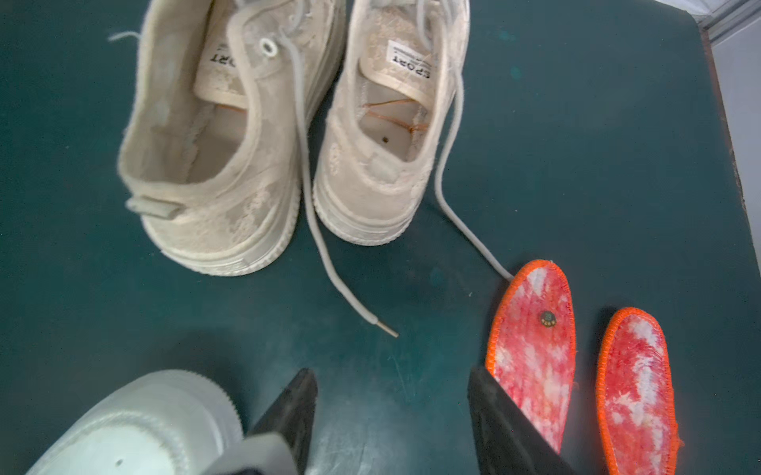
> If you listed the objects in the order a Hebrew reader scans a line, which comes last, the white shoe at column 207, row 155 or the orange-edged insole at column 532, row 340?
The white shoe
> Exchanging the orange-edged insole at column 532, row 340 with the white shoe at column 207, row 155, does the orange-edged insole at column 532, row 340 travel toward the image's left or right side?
Left
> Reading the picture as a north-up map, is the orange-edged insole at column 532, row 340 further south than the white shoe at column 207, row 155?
Yes
